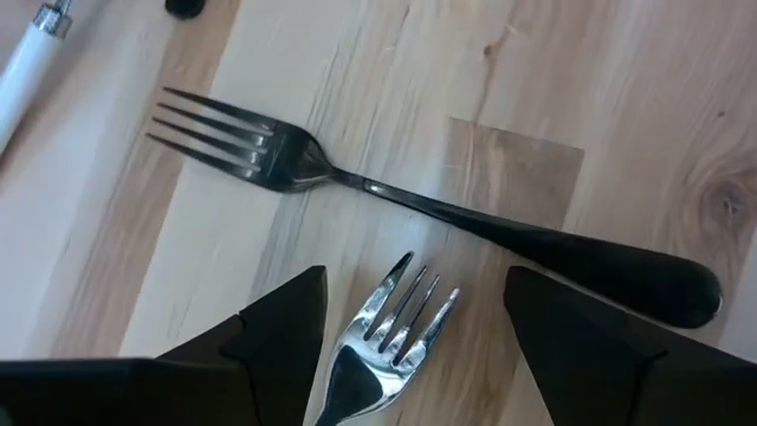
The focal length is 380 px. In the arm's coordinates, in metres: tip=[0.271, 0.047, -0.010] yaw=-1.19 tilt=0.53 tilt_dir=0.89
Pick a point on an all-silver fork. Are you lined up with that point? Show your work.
All-silver fork: pixel (390, 369)
Where the gripper would land: (417, 283)
Offset right in the image ≈ -0.006 m
Offset up in the image ≈ -0.023 m
Image right, in the arm's axes = (cos(yaw), sin(yaw)) = (cos(-1.19), sin(-1.19)) = (0.372, -0.928)
Image up, in the arm's axes = (-sin(yaw), cos(yaw)) = (0.928, 0.372)
Move = offset right · image right + offset up · image up = -0.006 · (0.372, -0.928) + (-0.023) · (0.928, 0.372) = (-0.024, -0.003) m
Goal = tip + move = (0.271, 0.047) + (-0.024, -0.003) = (0.247, 0.044) m
Distance to move = √((-0.024)² + (-0.003)²) = 0.024 m
Lined up (within 0.02 m)? 0.024 ≥ 0.02, so no
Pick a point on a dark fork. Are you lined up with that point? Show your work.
Dark fork: pixel (474, 219)
Where the gripper would land: (417, 283)
Offset right in the image ≈ 0.017 m
Offset up in the image ≈ 0.017 m
Image right, in the arm's axes = (cos(yaw), sin(yaw)) = (cos(-1.19), sin(-1.19)) = (0.372, -0.928)
Image up, in the arm's axes = (-sin(yaw), cos(yaw)) = (0.928, 0.372)
Move = offset right · image right + offset up · image up = 0.017 · (0.372, -0.928) + 0.017 · (0.928, 0.372) = (0.022, -0.009) m
Goal = tip + move = (0.271, 0.047) + (0.022, -0.009) = (0.293, 0.038) m
Distance to move = √(0.022² + (-0.009)²) = 0.024 m
Lined up (within 0.02 m)? 0.024 ≥ 0.02, so no
